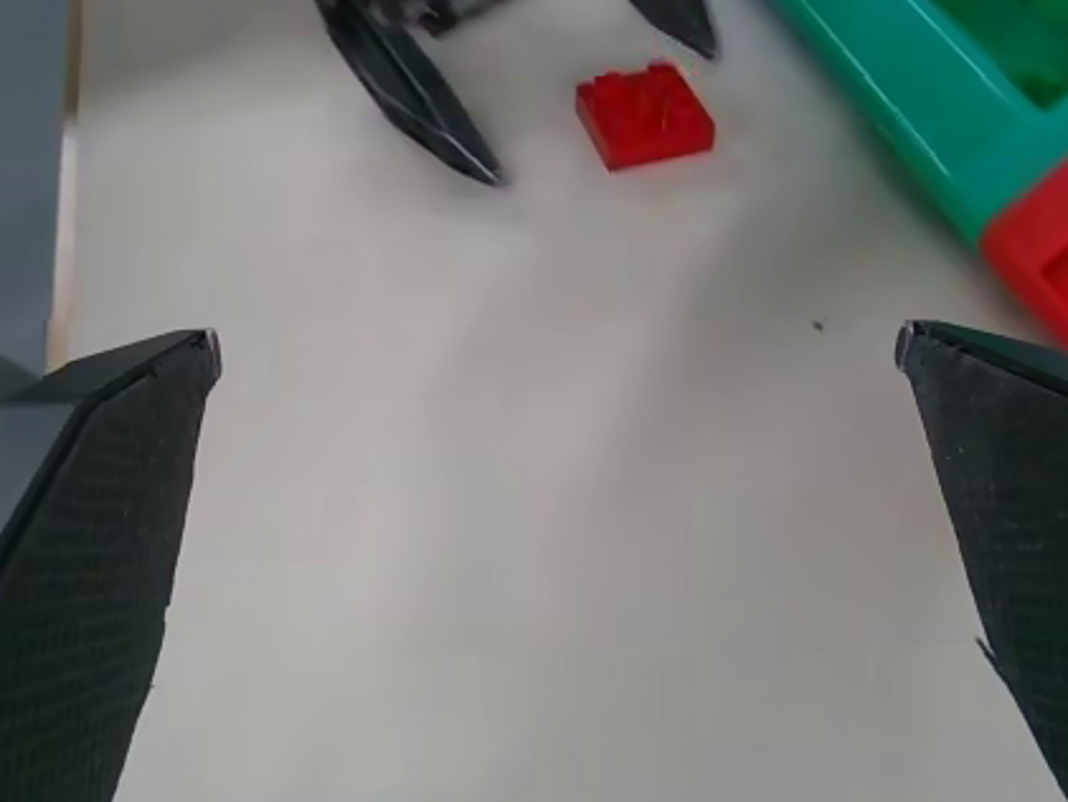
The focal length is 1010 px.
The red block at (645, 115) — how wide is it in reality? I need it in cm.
Around 3.2 cm.
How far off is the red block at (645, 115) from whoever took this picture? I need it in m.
Around 0.287 m.
